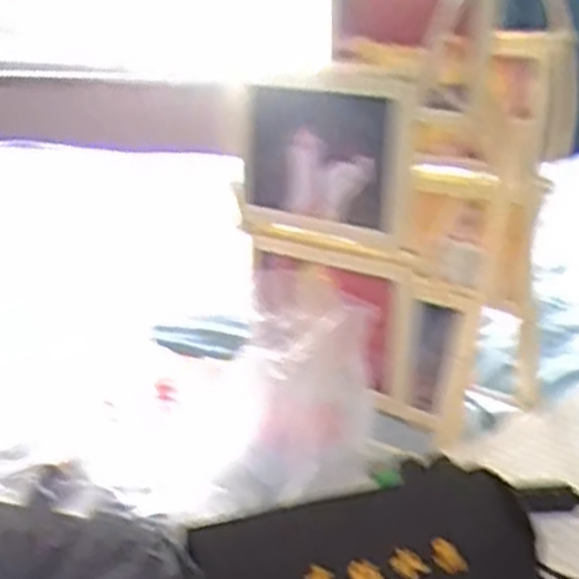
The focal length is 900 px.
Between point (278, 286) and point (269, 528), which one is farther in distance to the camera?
point (278, 286)

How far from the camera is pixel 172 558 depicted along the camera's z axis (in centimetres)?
36.6

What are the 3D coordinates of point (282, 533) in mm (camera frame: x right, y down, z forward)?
(-3, 98, 356)

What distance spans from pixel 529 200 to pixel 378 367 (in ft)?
0.488

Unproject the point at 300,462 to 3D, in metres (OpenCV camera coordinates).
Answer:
(0.005, 0.081, 0.419)

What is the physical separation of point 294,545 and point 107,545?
7.6 centimetres

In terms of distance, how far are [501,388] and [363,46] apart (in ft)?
0.902

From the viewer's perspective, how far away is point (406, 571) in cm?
36.3

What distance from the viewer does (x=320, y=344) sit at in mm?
468

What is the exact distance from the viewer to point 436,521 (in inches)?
15.10

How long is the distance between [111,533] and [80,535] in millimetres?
13

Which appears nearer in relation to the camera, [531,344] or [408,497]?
[408,497]

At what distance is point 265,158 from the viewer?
538 millimetres

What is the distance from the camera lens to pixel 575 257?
3.137 feet

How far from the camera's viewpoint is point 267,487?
0.405m

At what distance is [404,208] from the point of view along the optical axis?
19.89 inches

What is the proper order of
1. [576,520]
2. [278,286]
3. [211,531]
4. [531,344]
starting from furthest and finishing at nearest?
1. [531,344]
2. [278,286]
3. [576,520]
4. [211,531]

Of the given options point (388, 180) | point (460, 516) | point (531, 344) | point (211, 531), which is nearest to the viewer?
point (211, 531)

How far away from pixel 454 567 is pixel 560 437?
202mm

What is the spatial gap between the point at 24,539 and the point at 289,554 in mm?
109

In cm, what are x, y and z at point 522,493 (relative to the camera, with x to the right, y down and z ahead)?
(11.8, 10.3, 44.7)

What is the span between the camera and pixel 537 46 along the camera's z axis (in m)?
0.616

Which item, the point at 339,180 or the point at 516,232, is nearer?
the point at 339,180
